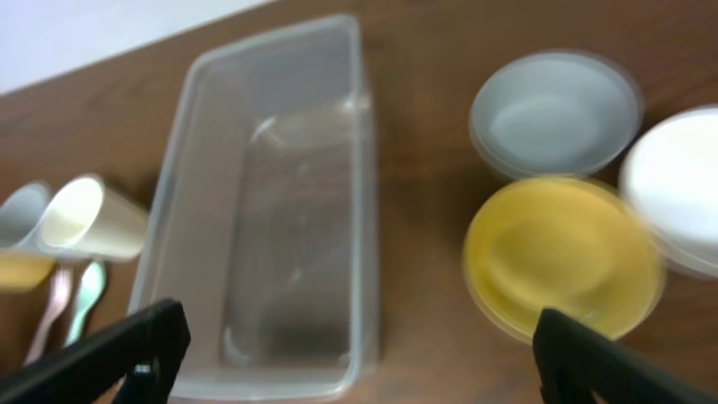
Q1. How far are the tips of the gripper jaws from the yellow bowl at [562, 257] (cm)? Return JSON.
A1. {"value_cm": 25.5}

